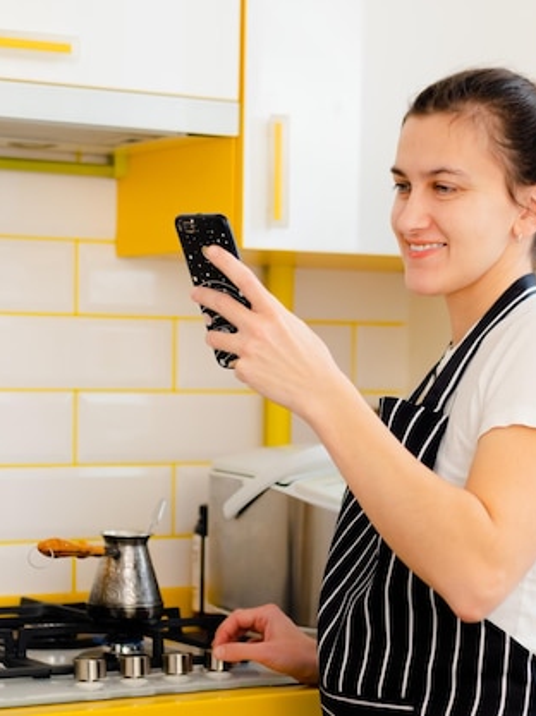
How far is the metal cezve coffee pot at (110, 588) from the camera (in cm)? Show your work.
Edge pixels: (38, 552), (150, 553)
Actual span ≈ 13.8 cm
Span in pixels = √((150 - 38)² + (553 - 552)²) = 112 px
Focal length ≈ 2420 px
Distance from the camera = focal length · actual span / span in pixels = 2420 · 13.8 / 112 = 298.2 cm
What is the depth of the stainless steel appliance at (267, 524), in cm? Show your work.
Edge pixels: (300, 445), (301, 626)
Actual span ≈ 23.2 cm
Span in pixels = √((301 - 300)² + (626 - 445)²) = 181 px
Distance from the camera = focal length · actual span / span in pixels = 2420 · 23.2 / 181 = 310.2 cm
